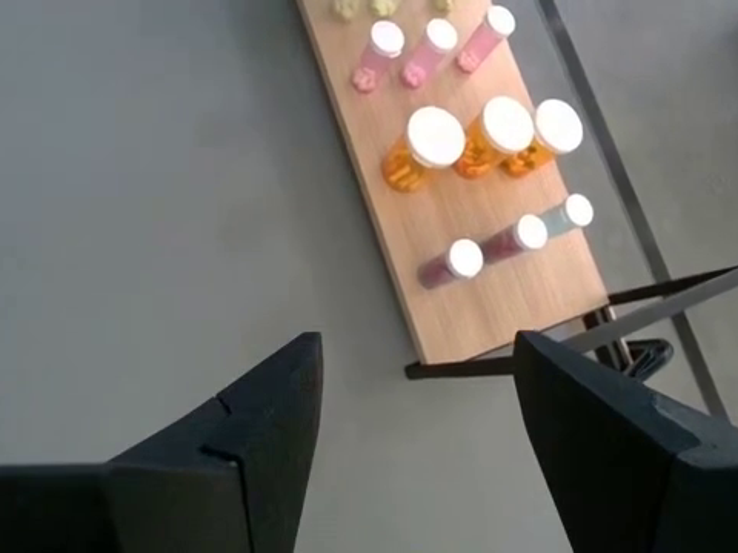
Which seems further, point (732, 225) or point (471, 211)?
point (732, 225)

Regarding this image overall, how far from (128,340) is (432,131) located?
0.27 metres

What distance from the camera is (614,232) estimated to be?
1605mm

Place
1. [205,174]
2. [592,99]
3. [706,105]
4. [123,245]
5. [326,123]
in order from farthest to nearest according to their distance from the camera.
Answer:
1. [706,105]
2. [592,99]
3. [326,123]
4. [205,174]
5. [123,245]

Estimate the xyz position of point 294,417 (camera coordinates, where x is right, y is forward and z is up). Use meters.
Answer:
(-0.011, 0.077, -0.022)

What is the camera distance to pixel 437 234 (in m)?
0.41

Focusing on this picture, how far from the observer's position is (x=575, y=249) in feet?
1.47

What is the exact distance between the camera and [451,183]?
0.42m

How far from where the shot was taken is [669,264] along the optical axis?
165.8 centimetres

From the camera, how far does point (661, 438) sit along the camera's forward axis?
0.204ft

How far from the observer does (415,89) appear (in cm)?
43.5

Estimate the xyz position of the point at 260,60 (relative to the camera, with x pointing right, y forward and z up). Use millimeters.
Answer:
(-96, 445, 193)

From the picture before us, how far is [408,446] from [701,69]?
2221 millimetres

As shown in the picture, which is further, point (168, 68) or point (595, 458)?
point (168, 68)

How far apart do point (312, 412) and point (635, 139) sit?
1.97 m

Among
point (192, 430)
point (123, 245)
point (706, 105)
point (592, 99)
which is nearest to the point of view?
point (192, 430)

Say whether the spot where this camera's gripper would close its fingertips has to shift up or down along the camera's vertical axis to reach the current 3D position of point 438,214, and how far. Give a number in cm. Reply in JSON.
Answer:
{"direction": "up", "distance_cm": 7.1}

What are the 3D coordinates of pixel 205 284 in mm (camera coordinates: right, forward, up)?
(-127, 388, -7)

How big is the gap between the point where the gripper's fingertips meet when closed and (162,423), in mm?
308

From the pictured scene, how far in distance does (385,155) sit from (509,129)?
3.92 inches

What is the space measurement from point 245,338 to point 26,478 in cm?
36.4

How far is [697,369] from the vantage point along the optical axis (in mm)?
1615

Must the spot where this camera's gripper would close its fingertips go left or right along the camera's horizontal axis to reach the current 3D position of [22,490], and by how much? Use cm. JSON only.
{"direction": "left", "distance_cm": 3.7}

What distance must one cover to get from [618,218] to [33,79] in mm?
1650

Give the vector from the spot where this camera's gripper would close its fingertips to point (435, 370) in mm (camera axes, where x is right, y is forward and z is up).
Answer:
(37, 263, -52)

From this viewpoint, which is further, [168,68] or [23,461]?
[168,68]

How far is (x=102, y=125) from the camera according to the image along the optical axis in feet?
1.28
